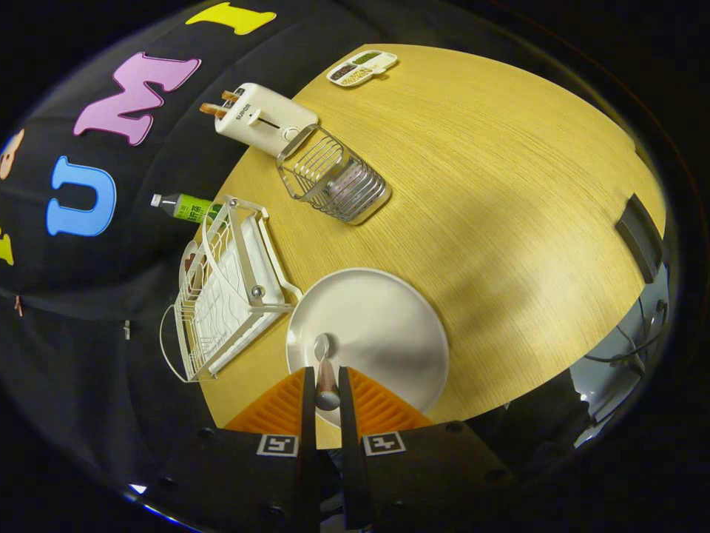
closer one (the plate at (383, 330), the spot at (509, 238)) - the spot at (509, 238)
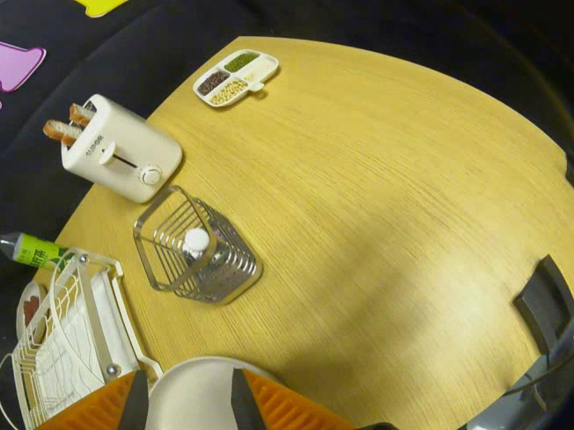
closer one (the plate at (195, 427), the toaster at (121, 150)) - the plate
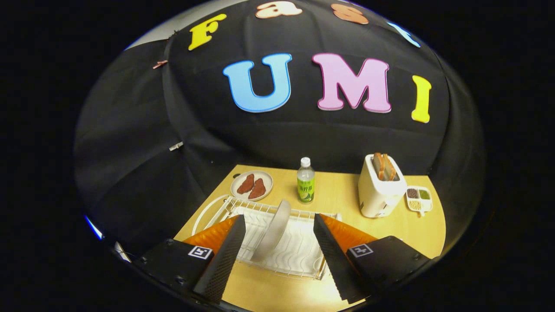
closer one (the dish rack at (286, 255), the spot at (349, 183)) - the dish rack at (286, 255)
